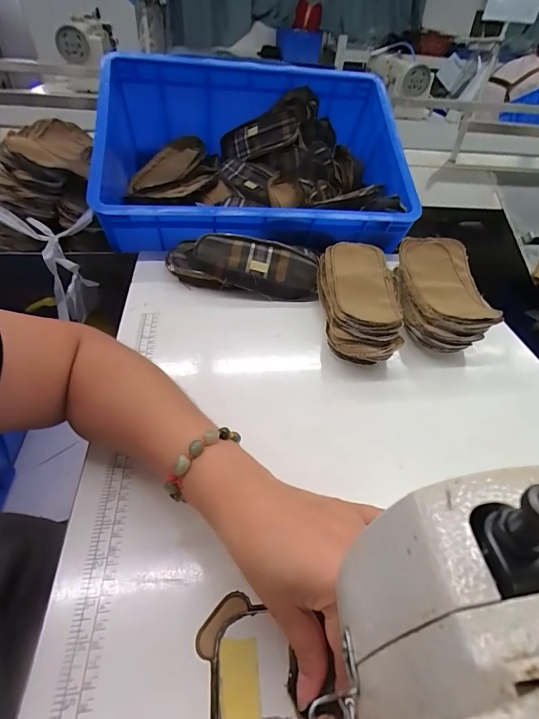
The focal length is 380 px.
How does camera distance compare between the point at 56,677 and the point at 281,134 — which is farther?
the point at 281,134

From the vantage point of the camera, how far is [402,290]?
0.534m

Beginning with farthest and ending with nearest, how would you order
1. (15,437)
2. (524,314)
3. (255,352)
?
(524,314) → (15,437) → (255,352)

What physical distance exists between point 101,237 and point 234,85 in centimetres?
38.3

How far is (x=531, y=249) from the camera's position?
0.886 meters

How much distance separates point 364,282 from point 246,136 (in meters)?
0.482

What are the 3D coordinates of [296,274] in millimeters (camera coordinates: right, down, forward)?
(39, -122, 538)

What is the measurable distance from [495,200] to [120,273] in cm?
89.1

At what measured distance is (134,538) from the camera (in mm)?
295

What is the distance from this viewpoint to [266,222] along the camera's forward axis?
593 millimetres

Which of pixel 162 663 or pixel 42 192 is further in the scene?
pixel 42 192

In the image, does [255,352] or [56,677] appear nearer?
[56,677]

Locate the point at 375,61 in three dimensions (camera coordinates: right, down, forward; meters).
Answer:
(0.493, -1.389, 1.759)

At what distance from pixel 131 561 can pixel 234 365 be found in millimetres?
252

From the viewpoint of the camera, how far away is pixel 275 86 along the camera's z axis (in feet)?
2.358

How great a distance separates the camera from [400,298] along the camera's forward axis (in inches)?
20.80

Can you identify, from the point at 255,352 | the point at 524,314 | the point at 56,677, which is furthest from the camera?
the point at 524,314

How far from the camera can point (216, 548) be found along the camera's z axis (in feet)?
0.969

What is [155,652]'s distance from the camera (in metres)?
0.247

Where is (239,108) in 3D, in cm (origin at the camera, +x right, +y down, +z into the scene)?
(-6.0, -49.9, 75.0)

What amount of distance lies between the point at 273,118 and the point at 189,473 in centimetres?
72.5

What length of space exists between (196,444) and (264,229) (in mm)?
435

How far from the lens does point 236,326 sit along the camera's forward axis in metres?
0.491
